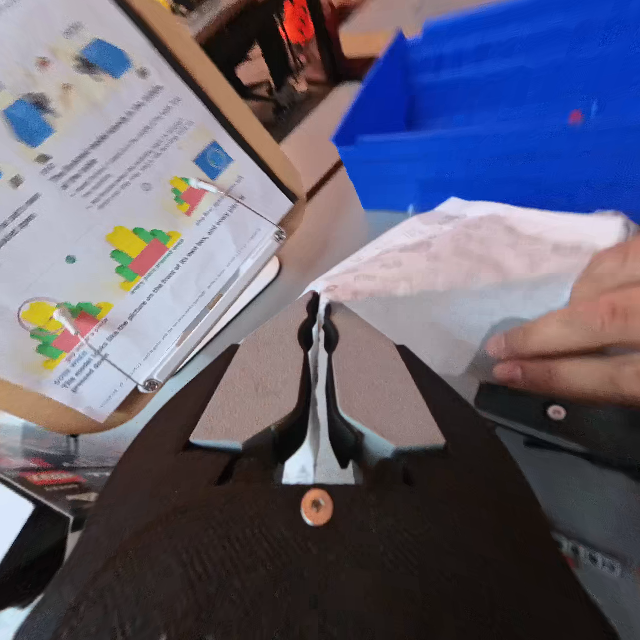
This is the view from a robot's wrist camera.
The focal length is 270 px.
the blue bin at column 502, row 138 z distance from camera - 0.213 m
the spot at pixel column 21, row 103 z distance from camera - 0.195 m
the spot at pixel column 137, row 221 z distance from camera - 0.237 m
the spot at pixel column 571, row 459 z distance from camera - 0.186 m
the spot at pixel column 15, row 449 z distance from camera - 0.239 m
the spot at pixel column 469, row 409 z distance from camera - 0.072 m
line length the blue bin at column 502, row 138 to the spot at pixel column 15, row 449 - 0.491 m
the spot at pixel column 520, row 454 observed depth - 0.197 m
